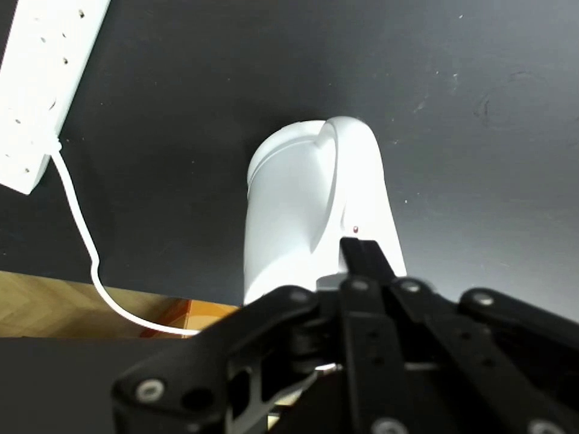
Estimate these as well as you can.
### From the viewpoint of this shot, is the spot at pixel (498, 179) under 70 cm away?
yes

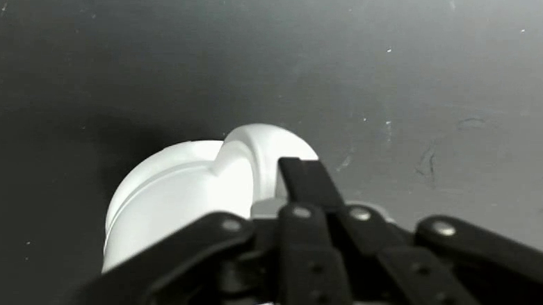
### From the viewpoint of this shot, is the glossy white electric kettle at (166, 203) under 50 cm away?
yes

